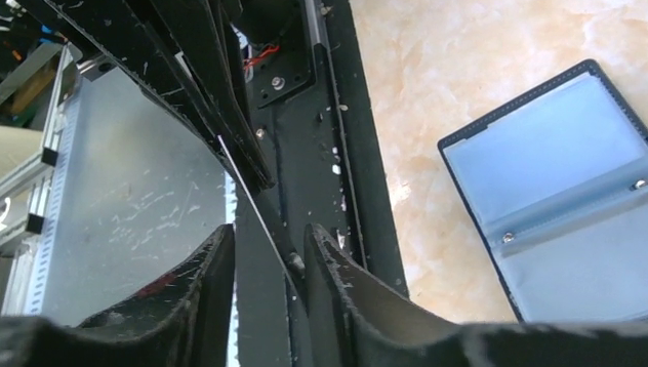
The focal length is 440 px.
Operator: What distance is the point at (555,12) from the camera at?
Robot: 31.8 cm
Operator: What is the distance between the camera and the point at (575,236)?
Robot: 25.4 cm
Operator: Which is more close to camera, the point at (341,312) or the point at (426,100)?
Robot: the point at (341,312)
Operator: distance camera the point at (402,110)
Robot: 36.1 cm
Operator: Is the distance from the camera to the point at (357,122) greater than the distance to the point at (437,141)?
Robot: yes
Operator: Measure the straight-line distance from the point at (575,236) to the point at (341,312).
Robot: 22.0 cm
Operator: distance from the point at (555,12) to the point at (426,100)?
Robot: 10.3 cm
Operator: Distance between the point at (357,122) and the point at (437,141) please
Robot: 7.8 cm
